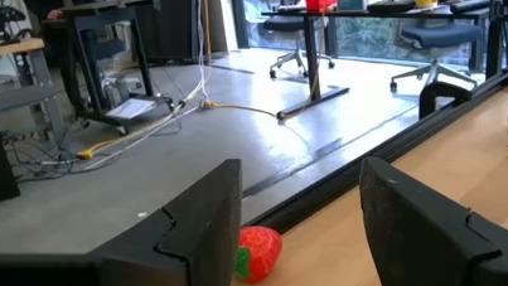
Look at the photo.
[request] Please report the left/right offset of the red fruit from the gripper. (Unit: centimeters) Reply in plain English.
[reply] The lateral shift required before the jaws line up with the red fruit is 1.9 cm to the left.
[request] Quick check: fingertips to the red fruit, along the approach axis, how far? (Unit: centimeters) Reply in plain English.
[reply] For the fingertips to be even with the red fruit, the arm must advance 17.2 cm.
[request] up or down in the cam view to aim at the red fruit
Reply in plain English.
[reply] For the jaws to point directly at the red fruit, the camera frame direction is down.
